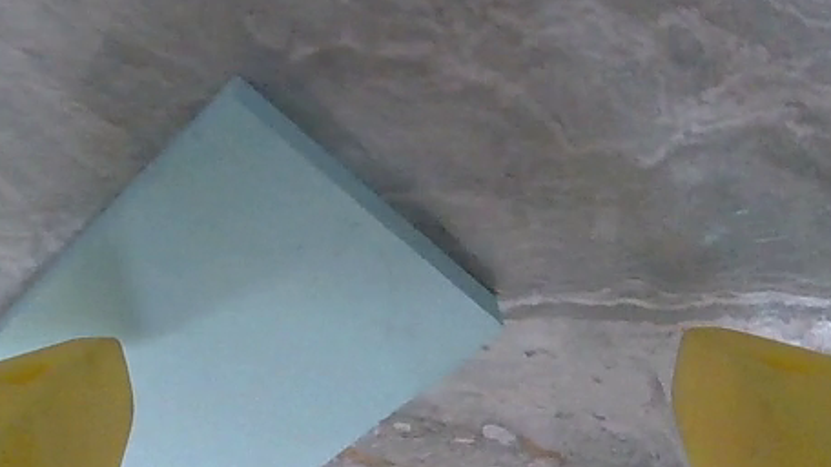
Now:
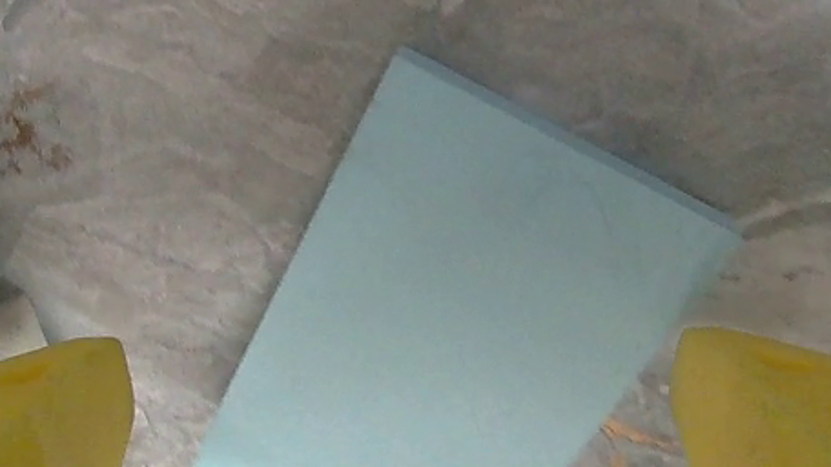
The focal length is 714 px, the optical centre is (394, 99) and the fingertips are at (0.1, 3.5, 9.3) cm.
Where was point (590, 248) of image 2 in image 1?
[370, 305]
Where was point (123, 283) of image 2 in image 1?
out of view
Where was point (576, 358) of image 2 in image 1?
[332, 394]
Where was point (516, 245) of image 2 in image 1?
[301, 289]
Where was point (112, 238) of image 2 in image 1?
out of view
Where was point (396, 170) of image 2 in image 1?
[202, 199]
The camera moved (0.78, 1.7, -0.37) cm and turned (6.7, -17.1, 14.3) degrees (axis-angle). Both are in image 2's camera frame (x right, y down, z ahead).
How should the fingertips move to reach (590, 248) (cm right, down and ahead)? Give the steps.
Same point in image 1: (370, 305)
Lens distortion: small
Without the rotation = (370, 305) rotated by (-6.7, 17.1, -14.3) degrees = (658, 383)
Parallax in y = 383 - 248 = 135 px
Pixels from centre = 383 - 99 = 284 px
Depth = (focal length * move down - pixels from centre * move ahead) / parallax = (714 * 1.7 - 284 * (-0.37)) / 135 = (1213.8 - (-105.08)) / 135 = 1318.88 / 135 = 9.8 cm
Right of the camera = (x - centre x) * depth / focal length = (590 - 394) * 9.8 / 714 = 2.7 cm
Down from the camera = (y - centre y) * depth / focal length = (248 - 99) * 9.8 / 714 = 2.0 cm
From the fingertips = (right, down, depth) - fingertips = (2.7, 2.0, 9.8) - (0.1, 3.5, 9.3) = (2.6, -1.5, 0.5) cm
Is that point where the fingertips would close? maybe
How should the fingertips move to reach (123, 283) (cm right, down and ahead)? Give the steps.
Same point in image 1: out of view, so can't triangulate
Depth by eye ~ 12.0 cm
Right of the camera = (x - centre x) * depth / focal length = (123 - 394) * 12.0 / 714 = -4.6 cm
Down from the camera = (y - centre y) * depth / focal length = (283 - 99) * 12.0 / 714 = 3.1 cm
From the fingertips = (right, down, depth) - fingertips = (-4.6, 3.1, 12.0) - (0.1, 3.5, 9.3) = (-4.7, -0.4, 2.7) cm
Is that point where the fingertips would close? no
